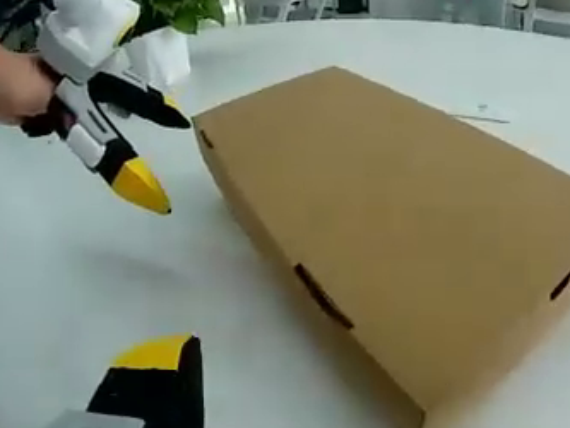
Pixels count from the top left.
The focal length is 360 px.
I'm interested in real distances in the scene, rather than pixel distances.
[request] How far from the spot at pixel x=96, y=84 is the spot at pixel x=86, y=112? Reply in plain English.
[reply] About 0.073 m.
[request] How far from the camera would you say the spot at pixel x=175, y=367 is? Reply in plain English.
[reply] 0.096 m, roughly.
[request] Compare the depth of the spot at pixel x=142, y=163 and the spot at pixel x=507, y=348. Which is farther? Reply in plain English.
[reply] That would be the spot at pixel x=142, y=163.
[request] In the actual world, the spot at pixel x=175, y=367 is how far from the spot at pixel x=397, y=201? Reply in plain English.
[reply] I'd say 0.127 m.
[request] From where the camera stands, is the spot at pixel x=86, y=112 or the spot at pixel x=397, y=201 closer? Reply in plain English.
[reply] The spot at pixel x=397, y=201.
[request] Depth estimate for the spot at pixel x=96, y=84, please. Reply in plain English.
[reply] Approximately 0.296 m.
[request] What's the distance from my viewpoint to the spot at pixel x=517, y=204? Reply in plain English.
[reply] Roughly 0.148 m from the viewpoint.
